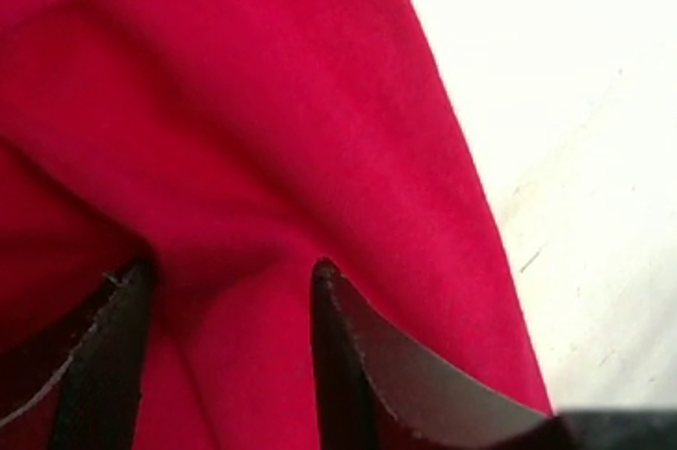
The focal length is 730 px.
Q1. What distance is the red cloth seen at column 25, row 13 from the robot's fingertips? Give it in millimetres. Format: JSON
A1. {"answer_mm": 68}

